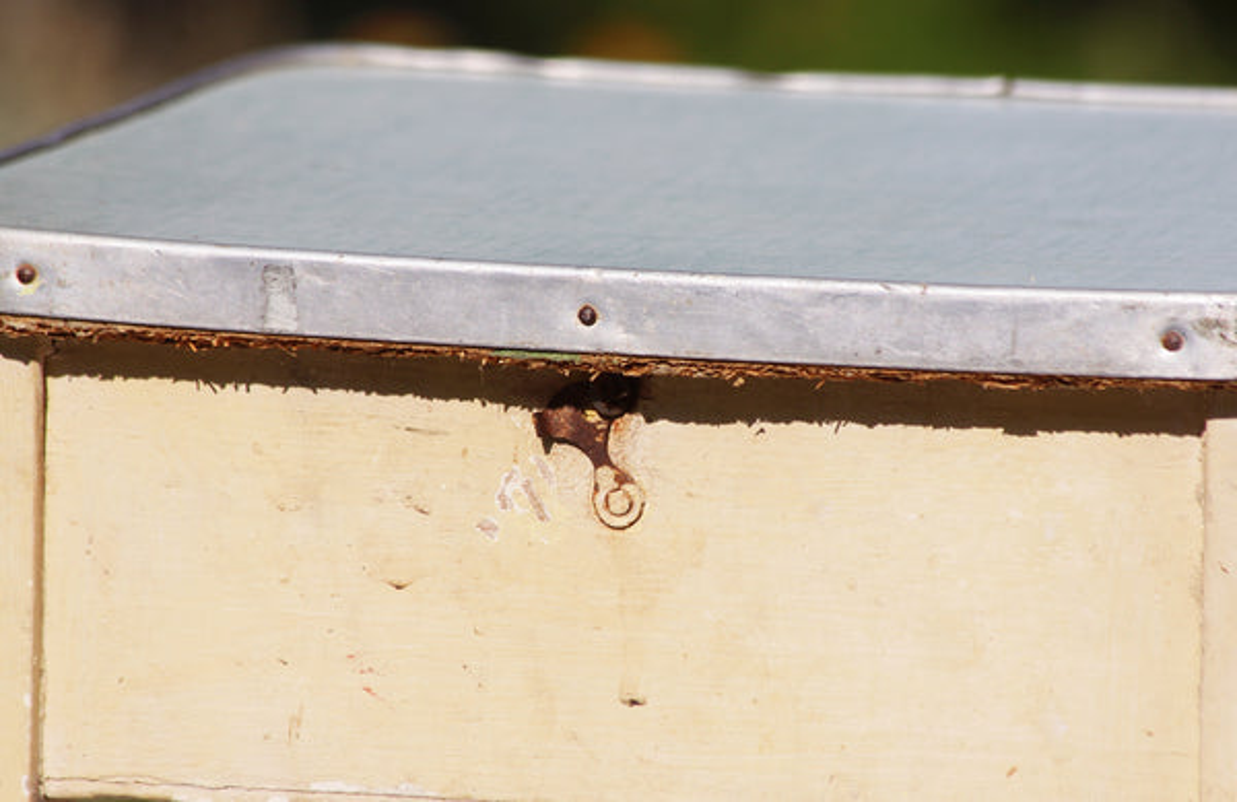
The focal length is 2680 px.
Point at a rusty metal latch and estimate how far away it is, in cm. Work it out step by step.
Pixel: (592, 438)
Edge pixels: (578, 382), (625, 528)
Span in pixels = sqrt((625 - 578)**2 + (528 - 382)**2) = 153 px
Physical span ~ 5.2 cm
Distance from the camera = focal length * physical span / span in pixels = 2680 * 5.2 / 153 = 91.1 cm
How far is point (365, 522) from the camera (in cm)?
91.8
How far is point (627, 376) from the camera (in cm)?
90.0
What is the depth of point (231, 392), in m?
0.923
